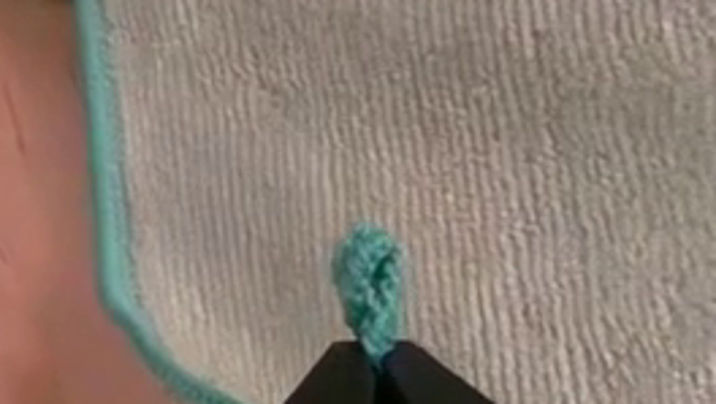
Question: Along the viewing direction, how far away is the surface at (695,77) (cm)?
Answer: 15.3 cm.

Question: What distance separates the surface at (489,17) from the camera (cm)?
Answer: 16.0 cm.

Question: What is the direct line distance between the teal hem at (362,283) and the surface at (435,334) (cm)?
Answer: That's roughly 3.2 cm.

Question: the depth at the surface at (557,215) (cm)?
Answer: I'd estimate 15.3 cm.

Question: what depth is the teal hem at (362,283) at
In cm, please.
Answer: 12.2 cm or so.

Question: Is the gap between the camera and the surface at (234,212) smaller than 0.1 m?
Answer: No

